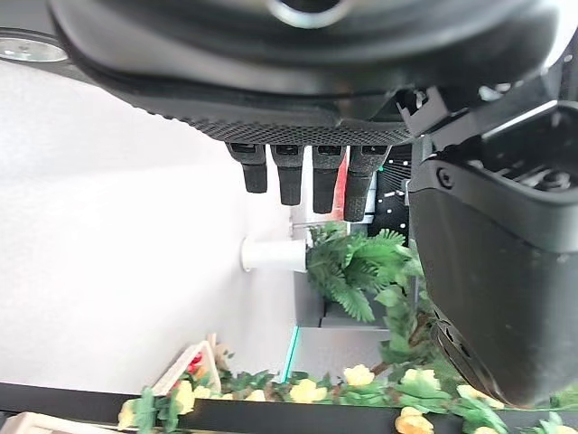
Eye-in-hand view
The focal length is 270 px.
Operator: Give me the range from the camera to pixel (x=23, y=264). Answer in cm. Round it. Digits only.
Robot: 62
Operator: If I'm looking through this camera, how far away is pixel (x=135, y=420) in cm? Round it. Digits only.
Robot: 30
Operator: I'd like the distance from the camera to pixel (x=285, y=136). Answer in cm. Round it. Digits only.
Robot: 9
Operator: What's the distance from my viewpoint to pixel (x=369, y=261) in cm? Round it. Digits only.
Robot: 134
